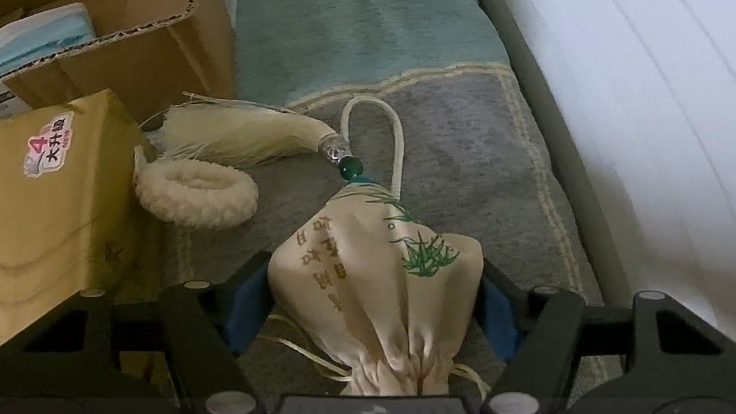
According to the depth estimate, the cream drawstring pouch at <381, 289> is 11.2 centimeters from the camera.
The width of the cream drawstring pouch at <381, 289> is 4.8 centimeters.
